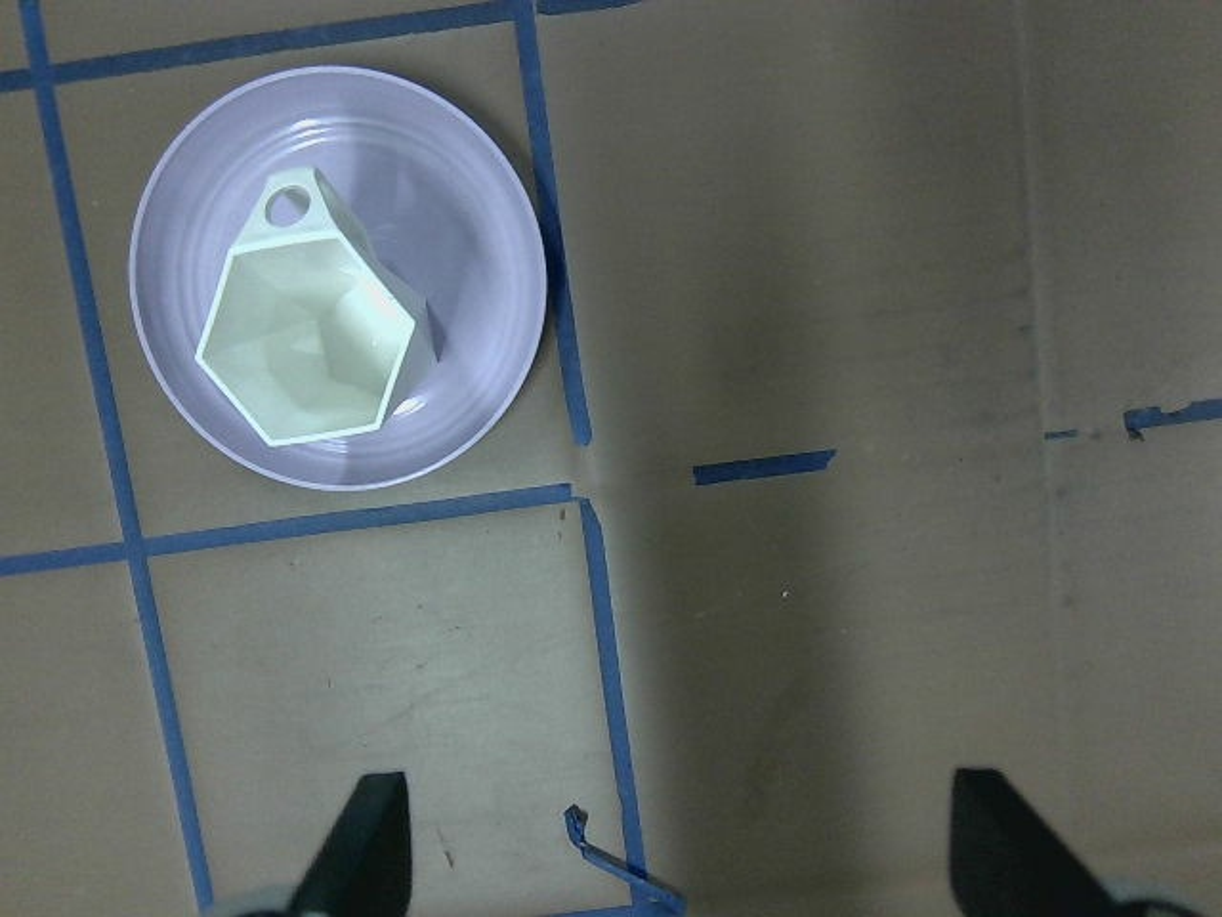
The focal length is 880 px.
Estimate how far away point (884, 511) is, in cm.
46.3
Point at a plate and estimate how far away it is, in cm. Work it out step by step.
Position in the image: (440, 199)
Endpoints: (337, 67), (337, 490)
Span in the image = 490 - 67 = 423 px
Actual span ≈ 20.3 cm
Distance = focal length · actual span / span in the image = 880 · 20.3 / 423 = 42.2 cm
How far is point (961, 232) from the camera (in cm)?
44.4
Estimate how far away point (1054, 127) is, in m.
0.44
